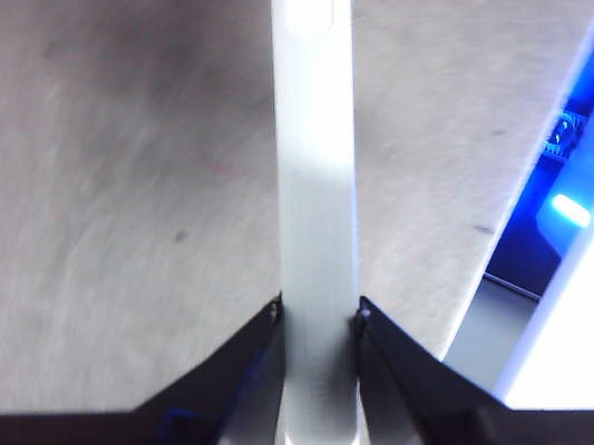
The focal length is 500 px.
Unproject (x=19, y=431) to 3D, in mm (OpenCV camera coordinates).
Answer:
(-30, 23, 57)

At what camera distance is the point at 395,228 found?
0.256 m

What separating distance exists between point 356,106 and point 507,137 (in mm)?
74

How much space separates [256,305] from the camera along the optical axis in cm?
28.0

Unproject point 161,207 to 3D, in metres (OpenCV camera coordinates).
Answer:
(-0.075, -0.008, 0.282)

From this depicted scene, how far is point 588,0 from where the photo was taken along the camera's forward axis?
0.725 ft

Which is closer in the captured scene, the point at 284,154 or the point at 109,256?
the point at 284,154

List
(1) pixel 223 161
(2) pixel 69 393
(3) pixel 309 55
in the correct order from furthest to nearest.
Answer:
(2) pixel 69 393
(1) pixel 223 161
(3) pixel 309 55

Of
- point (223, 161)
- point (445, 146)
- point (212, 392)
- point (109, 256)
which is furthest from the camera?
point (109, 256)

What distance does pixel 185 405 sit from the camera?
8.2cm

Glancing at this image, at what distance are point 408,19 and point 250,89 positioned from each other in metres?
0.085

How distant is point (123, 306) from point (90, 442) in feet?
0.839

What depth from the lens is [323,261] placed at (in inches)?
4.49

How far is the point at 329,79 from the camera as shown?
0.110 metres

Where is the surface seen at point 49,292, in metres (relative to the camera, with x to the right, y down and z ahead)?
(-0.145, 0.041, 0.306)

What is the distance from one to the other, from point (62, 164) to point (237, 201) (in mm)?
103

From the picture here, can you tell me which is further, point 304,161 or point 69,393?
point 69,393

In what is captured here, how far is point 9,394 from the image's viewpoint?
32.6 centimetres

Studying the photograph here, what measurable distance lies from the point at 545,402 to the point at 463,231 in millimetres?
99

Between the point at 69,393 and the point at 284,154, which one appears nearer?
the point at 284,154

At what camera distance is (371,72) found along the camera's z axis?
9.70 inches

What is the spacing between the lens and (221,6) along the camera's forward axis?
258 mm

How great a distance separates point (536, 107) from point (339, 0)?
0.162 metres
